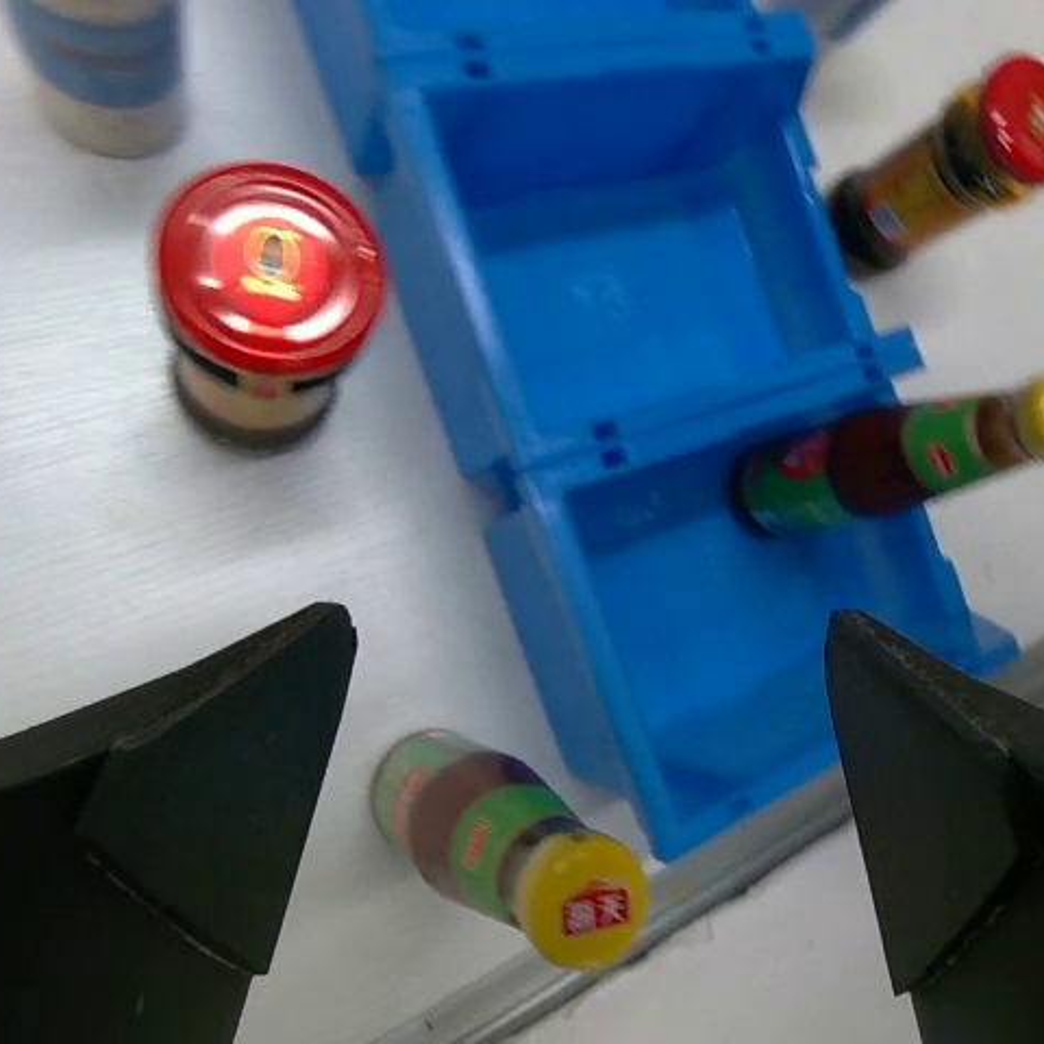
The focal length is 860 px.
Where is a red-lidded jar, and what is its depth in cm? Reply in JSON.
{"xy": [270, 270], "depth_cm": 25.0}
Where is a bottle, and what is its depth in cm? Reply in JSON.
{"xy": [879, 462], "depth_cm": 36.5}
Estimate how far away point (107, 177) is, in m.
0.356
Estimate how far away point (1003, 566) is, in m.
0.553
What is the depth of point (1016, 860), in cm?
7.7
